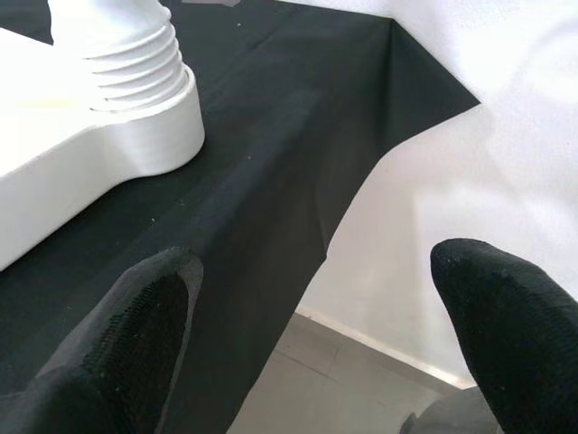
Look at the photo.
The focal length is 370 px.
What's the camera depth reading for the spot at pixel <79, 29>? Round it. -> 16 centimetres
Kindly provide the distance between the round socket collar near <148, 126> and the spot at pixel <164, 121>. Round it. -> 1 centimetre
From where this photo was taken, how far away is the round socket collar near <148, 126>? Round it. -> 19 centimetres
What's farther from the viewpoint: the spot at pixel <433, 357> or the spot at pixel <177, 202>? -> the spot at pixel <433, 357>
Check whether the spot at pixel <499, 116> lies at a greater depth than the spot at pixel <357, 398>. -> nope
